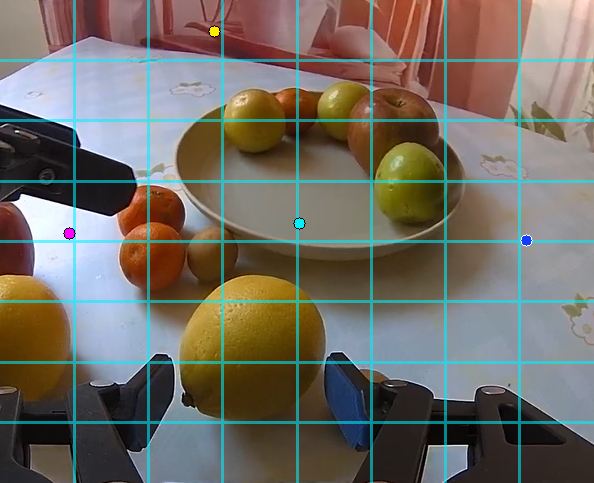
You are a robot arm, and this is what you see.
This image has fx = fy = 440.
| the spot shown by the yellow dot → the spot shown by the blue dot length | 545 millimeters |
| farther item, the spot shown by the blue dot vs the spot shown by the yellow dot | the spot shown by the yellow dot |
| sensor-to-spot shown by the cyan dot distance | 274 millimeters |
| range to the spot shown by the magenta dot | 263 millimeters |
